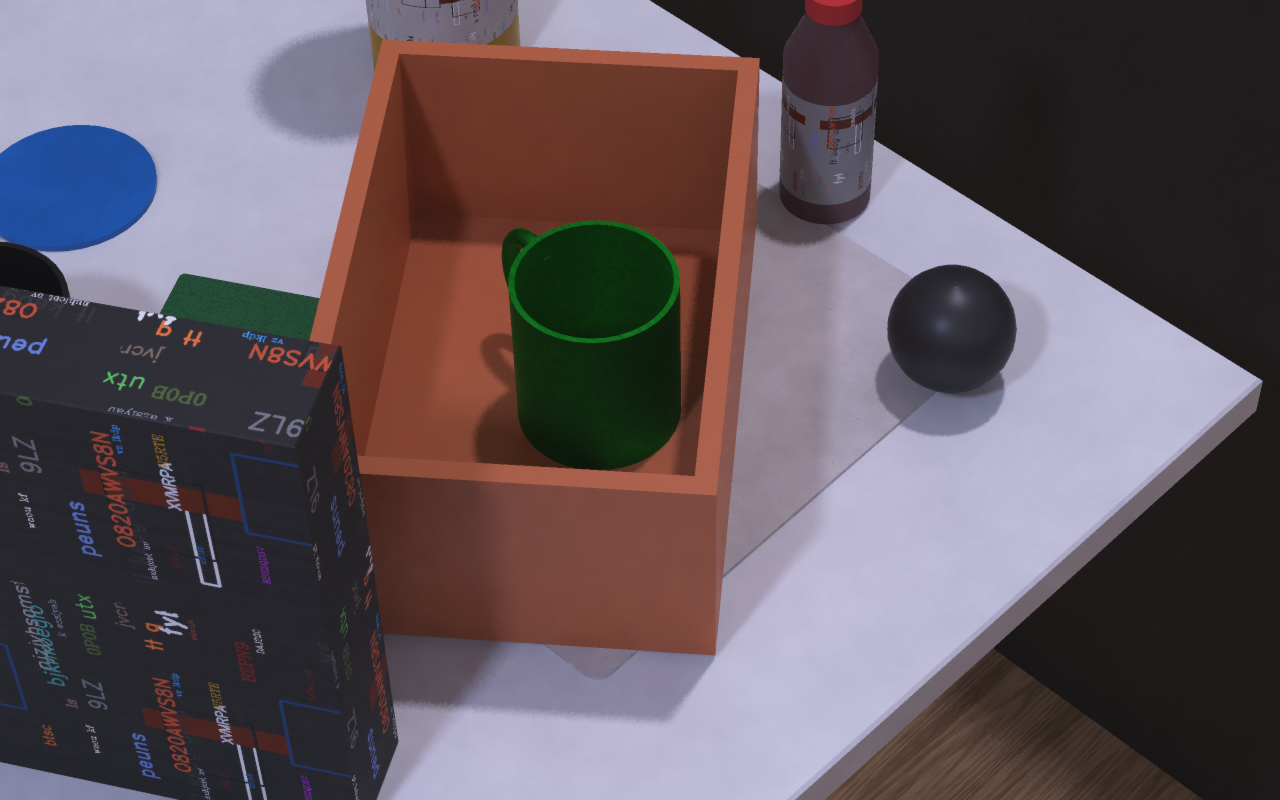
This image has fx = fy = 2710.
1. How far away from the viewer does the coaster seen at [73, 187] sit?
153 cm.
2. How far away from the viewer does the bottle seen at [828, 113] sit?
145 cm.
3. How far away from the viewer does the mug seen at [594, 378] sit?
133 cm.
4. How far away from the viewer does the ball seen at [951, 329] sit?
137 cm.
5. How far away from the viewer does the spot at pixel [218, 579] sit?
112 cm.
